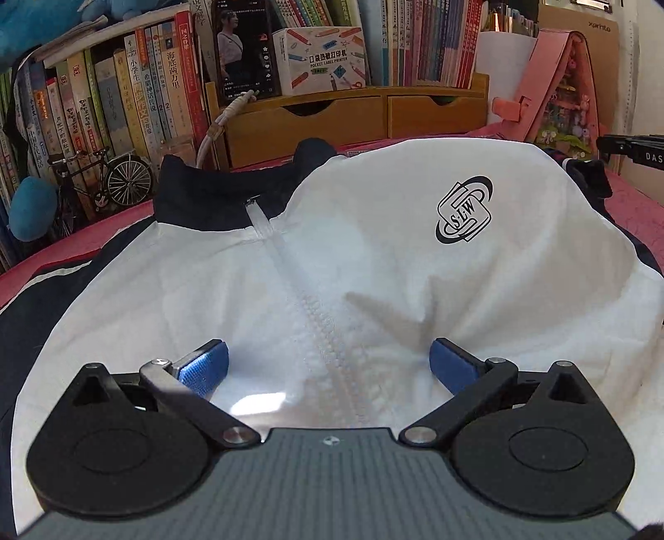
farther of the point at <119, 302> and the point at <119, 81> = point at <119, 81>
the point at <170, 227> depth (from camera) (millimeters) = 239
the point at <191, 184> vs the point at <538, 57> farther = point at <538, 57>
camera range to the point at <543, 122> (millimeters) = 364
